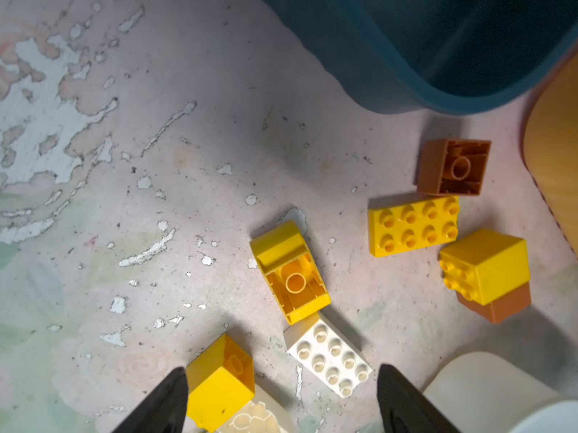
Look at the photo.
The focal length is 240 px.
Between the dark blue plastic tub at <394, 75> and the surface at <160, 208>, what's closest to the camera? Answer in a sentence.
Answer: The dark blue plastic tub at <394, 75> sits closer.
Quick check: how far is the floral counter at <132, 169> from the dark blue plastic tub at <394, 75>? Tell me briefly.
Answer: approx 0.140 m
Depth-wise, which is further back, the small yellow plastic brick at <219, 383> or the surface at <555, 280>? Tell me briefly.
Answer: Probably the surface at <555, 280>.
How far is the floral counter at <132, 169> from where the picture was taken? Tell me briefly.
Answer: Looks like 0.141 m.
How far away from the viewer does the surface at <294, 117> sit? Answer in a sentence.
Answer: It's 0.153 m away.
